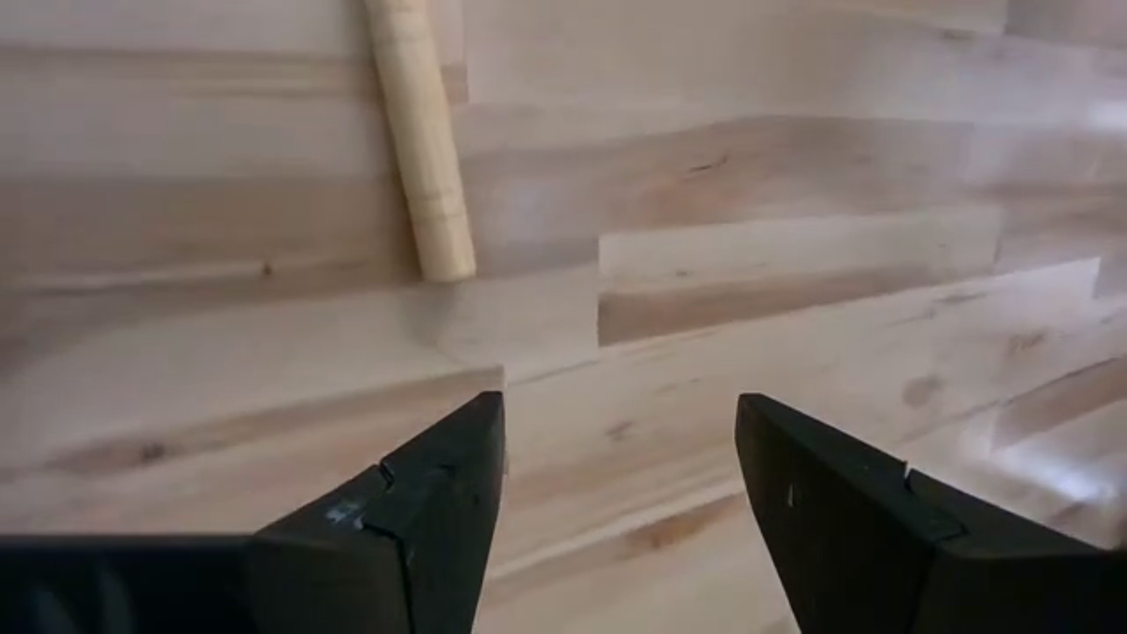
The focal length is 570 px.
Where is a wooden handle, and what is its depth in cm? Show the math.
Location: (416, 103)
Edge pixels: (395, 144), (450, 132)
Apparent size = sqrt((450 - 395)^2 + (144 - 132)^2) = 56 px
True size ≈ 1.7 cm
Depth = focal length * true size / apparent size = 570 * 1.7 / 56 = 17.3 cm
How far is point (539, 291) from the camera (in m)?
0.211
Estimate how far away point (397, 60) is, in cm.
16.3
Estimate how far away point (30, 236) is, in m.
0.141
